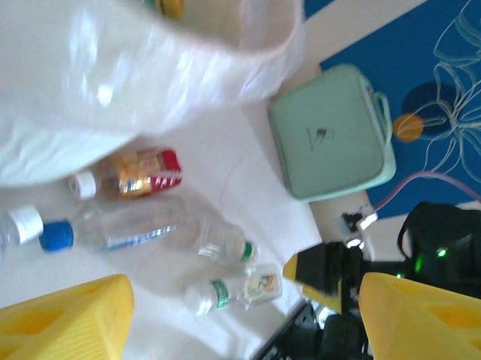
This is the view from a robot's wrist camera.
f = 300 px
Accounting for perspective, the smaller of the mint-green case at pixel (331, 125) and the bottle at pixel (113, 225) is the bottle.
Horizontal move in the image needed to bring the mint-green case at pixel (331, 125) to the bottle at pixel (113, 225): left.
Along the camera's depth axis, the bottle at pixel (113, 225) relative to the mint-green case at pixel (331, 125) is closer.
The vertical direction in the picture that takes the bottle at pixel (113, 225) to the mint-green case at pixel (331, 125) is up.
